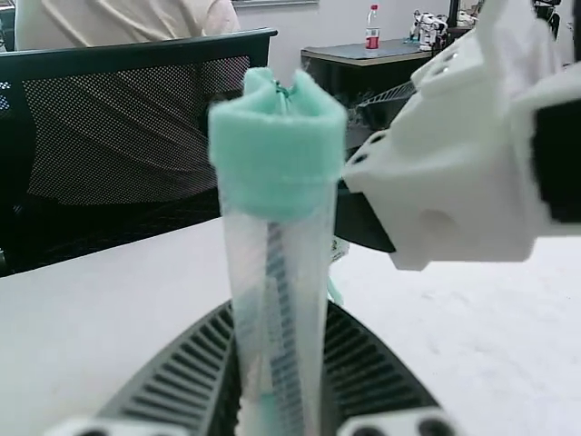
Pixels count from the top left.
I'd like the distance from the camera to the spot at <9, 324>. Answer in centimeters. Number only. 35.0
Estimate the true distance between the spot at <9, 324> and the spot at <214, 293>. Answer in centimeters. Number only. 17.9
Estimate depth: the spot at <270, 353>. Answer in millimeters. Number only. 92
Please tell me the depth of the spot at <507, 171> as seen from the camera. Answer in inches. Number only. 3.3
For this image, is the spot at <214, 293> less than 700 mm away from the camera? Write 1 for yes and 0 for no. 1
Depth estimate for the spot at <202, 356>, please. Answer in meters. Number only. 0.092
